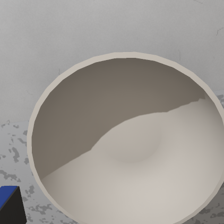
Looking at this photo, what's the depth of the bowl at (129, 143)?
~17.8cm.
